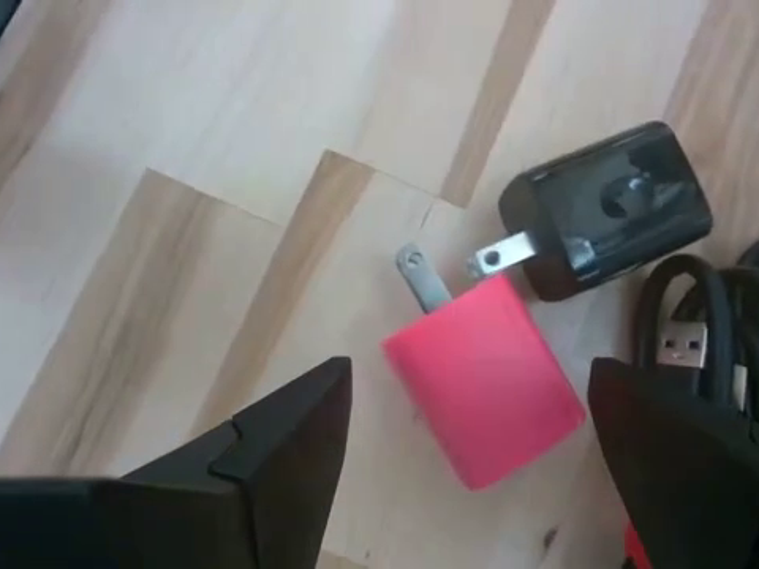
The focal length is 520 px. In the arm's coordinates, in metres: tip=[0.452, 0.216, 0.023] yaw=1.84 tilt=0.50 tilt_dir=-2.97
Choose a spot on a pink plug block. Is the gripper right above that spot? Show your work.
Pink plug block: at (476, 365)
Where the gripper would land: (470, 374)
Offset right in the picture ≈ 0.001 m
Offset up in the picture ≈ 0.002 m
Picture right, in the arm's axes = (cos(yaw), sin(yaw)) = (cos(1.84), sin(1.84)) = (-0.266, 0.964)
Picture up, in the arm's axes = (-sin(yaw), cos(yaw)) = (-0.964, -0.266)
Move = offset right × picture right + offset up × picture up = 0.001 × (-0.266, 0.964) + 0.002 × (-0.964, -0.266) = (-0.002, 0.000) m
Goal = tip + move = (0.452, 0.216) + (-0.002, 0.000) = (0.450, 0.216) m
Distance to move = √((-0.002)² + 0.000²) = 0.002 m
Lined up (within 0.02 m)? 0.002 < 0.02, so yes
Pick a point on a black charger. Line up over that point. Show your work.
Black charger: at (606, 207)
Where the gripper would land: (470, 374)
Offset right in the picture ≈ 0.031 m
Offset up in the picture ≈ 0.038 m
Picture right, in the arm's axes = (cos(yaw), sin(yaw)) = (cos(1.84), sin(1.84)) = (-0.266, 0.964)
Picture up, in the arm's axes = (-sin(yaw), cos(yaw)) = (-0.964, -0.266)
Move = offset right × picture right + offset up × picture up = 0.031 × (-0.266, 0.964) + 0.038 × (-0.964, -0.266) = (-0.045, 0.020) m
Goal = tip + move = (0.452, 0.216) + (-0.045, 0.020) = (0.407, 0.236) m
Distance to move = √((-0.045)² + 0.020²) = 0.049 m
Already lined up (within 0.02 m)? 0.049 ≥ 0.02, so no
